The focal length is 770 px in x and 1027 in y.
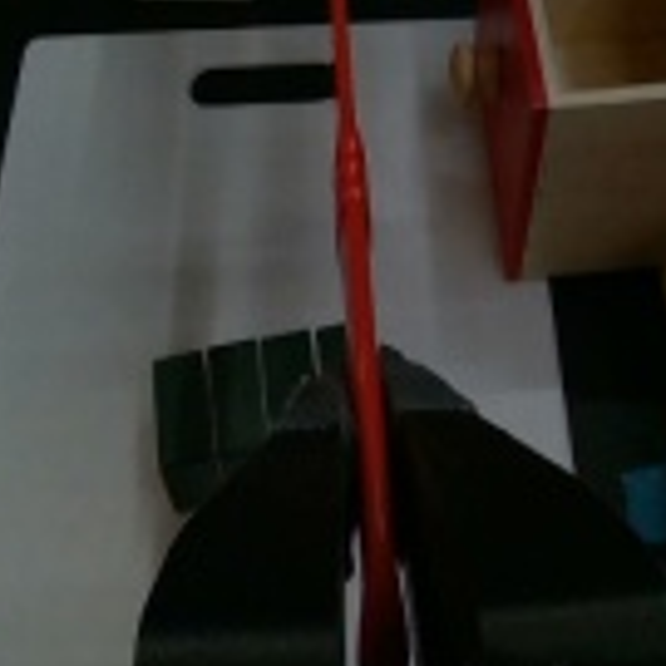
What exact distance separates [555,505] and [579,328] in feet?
0.936

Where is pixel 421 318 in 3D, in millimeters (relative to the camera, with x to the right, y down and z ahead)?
(42, -5, 364)

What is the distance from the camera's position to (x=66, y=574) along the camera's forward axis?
0.320 meters

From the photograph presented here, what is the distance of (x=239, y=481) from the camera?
0.322 feet

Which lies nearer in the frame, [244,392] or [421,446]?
[421,446]

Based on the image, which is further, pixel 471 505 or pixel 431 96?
pixel 431 96

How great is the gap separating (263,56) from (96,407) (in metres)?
0.180

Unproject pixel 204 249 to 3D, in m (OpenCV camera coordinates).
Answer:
(-0.064, -0.031, 0.385)

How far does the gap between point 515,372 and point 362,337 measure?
0.235 m

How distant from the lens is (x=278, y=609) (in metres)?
0.076

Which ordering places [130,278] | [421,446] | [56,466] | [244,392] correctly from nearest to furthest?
[421,446], [244,392], [56,466], [130,278]

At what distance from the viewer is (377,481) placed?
0.114 meters

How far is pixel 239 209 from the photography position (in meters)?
0.394

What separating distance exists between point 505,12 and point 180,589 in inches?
11.62

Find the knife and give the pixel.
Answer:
(342, 219)

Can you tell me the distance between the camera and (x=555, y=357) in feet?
1.159

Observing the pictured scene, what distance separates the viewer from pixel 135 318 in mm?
370

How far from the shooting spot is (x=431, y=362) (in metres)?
0.355
